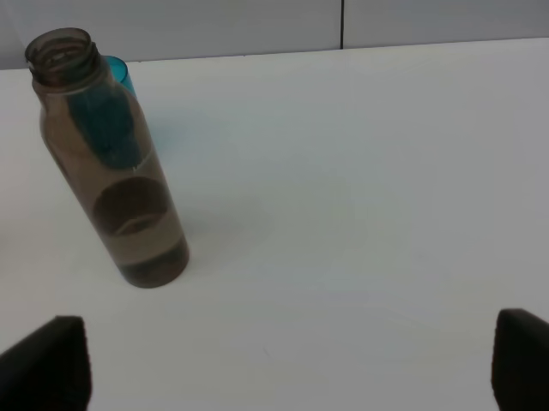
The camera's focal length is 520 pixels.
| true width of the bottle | 5.8 centimetres. |
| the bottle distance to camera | 32.7 centimetres. |
